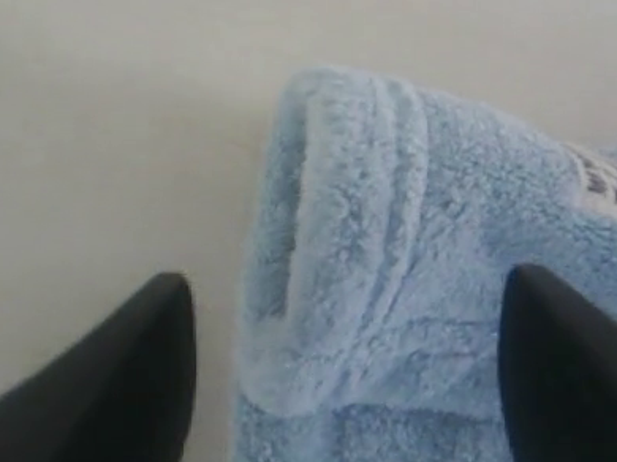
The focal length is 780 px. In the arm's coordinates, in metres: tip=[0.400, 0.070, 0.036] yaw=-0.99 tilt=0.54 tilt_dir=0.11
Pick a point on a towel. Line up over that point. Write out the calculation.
Towel: pixel (383, 348)
Spot straight below the gripper: (337, 350)
Offset right in the picture ≈ 0.011 m
Offset up in the picture ≈ -0.001 m
Picture right, in the arm's axes = (cos(yaw), sin(yaw)) = (cos(-0.99), sin(-0.99)) = (0.549, -0.836)
Picture up, in the arm's axes = (-sin(yaw), cos(yaw)) = (0.836, 0.549)
Move = offset right × picture right + offset up × picture up = 0.011 × (0.549, -0.836) + (-0.001) × (0.836, 0.549) = (0.005, -0.010) m
Target = tip + move = (0.400, 0.070) + (0.005, -0.010) = (0.405, 0.060) m
Distance to move = √(0.005² + (-0.010)²) = 0.011 m
Lined up before the move (within 0.02 m)? 0.011 < 0.02, so yes
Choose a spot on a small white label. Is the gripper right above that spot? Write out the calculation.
Small white label: pixel (606, 184)
Spot straight below the gripper: (337, 350)
Offset right in the picture ≈ 0.052 m
Offset up in the picture ≈ 0.029 m
Picture right, in the arm's axes = (cos(yaw), sin(yaw)) = (cos(-0.99), sin(-0.99)) = (0.549, -0.836)
Picture up, in the arm's axes = (-sin(yaw), cos(yaw)) = (0.836, 0.549)
Move = offset right × picture right + offset up × picture up = 0.052 × (0.549, -0.836) + 0.029 × (0.836, 0.549) = (0.053, -0.028) m
Target = tip + move = (0.400, 0.070) + (0.053, -0.028) = (0.453, 0.042) m
Distance to move = √(0.053² + (-0.028)²) = 0.060 m
Lined up (within 0.02 m)? 0.060 ≥ 0.02, so no
